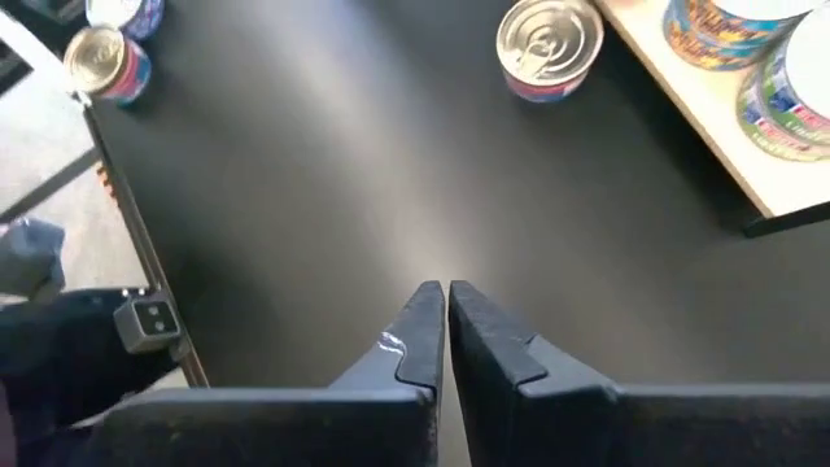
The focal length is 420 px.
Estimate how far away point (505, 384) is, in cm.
6.2
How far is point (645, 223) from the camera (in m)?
0.354
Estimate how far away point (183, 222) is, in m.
0.476
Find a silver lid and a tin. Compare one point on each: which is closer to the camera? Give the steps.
Silver lid: pixel (94, 59), depth ~ 50.3 cm
Tin: pixel (551, 33), depth ~ 35.8 cm
Compare the depths: 35.8 < 50.3
Closer: tin
